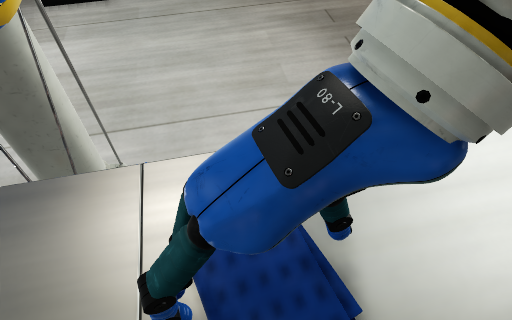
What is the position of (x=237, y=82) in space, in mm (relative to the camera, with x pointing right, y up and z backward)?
(-102, 428, -1872)

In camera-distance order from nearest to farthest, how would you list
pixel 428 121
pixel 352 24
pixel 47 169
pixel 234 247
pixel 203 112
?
pixel 428 121
pixel 234 247
pixel 47 169
pixel 203 112
pixel 352 24

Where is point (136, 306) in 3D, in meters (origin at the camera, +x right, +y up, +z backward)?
(-0.085, -0.104, -0.240)

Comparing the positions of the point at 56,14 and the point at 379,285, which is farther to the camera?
the point at 56,14

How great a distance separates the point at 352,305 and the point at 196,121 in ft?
4.963

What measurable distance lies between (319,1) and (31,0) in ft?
7.183

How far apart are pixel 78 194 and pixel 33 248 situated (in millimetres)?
55

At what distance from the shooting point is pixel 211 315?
224 mm

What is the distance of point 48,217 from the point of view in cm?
29.0

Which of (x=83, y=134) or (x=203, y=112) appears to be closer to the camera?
(x=83, y=134)

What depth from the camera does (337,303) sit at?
22.7 cm

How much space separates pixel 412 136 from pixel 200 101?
5.634ft

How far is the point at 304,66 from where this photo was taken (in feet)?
6.434

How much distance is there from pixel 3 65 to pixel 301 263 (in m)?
0.696

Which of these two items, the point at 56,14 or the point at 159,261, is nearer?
the point at 159,261

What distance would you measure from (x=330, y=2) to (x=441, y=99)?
8.815 feet

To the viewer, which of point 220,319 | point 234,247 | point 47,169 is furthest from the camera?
point 47,169

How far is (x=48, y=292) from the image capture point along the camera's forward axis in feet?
0.813

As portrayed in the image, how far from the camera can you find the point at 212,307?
226mm

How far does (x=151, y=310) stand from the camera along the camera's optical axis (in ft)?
0.536

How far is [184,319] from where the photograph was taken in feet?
0.644

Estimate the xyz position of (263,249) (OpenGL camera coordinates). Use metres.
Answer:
(0.003, -0.036, -0.136)

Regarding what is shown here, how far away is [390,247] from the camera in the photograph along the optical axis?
0.266m
